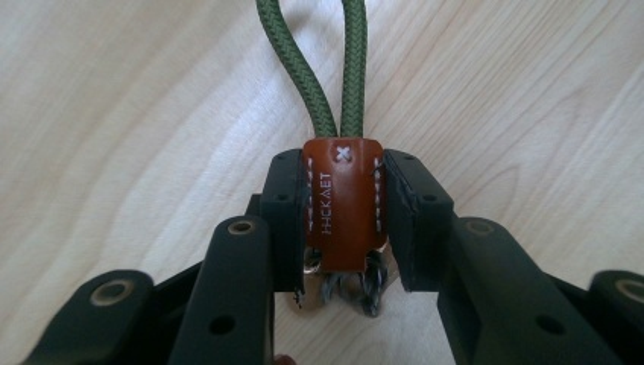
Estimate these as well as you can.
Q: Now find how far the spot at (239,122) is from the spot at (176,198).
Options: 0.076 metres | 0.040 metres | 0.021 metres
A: 0.040 metres
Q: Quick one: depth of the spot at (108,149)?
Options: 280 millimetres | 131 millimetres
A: 131 millimetres
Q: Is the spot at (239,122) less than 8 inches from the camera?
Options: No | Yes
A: Yes
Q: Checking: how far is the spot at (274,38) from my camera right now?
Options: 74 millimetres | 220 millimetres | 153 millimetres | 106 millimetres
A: 106 millimetres
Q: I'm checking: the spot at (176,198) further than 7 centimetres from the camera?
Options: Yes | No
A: Yes
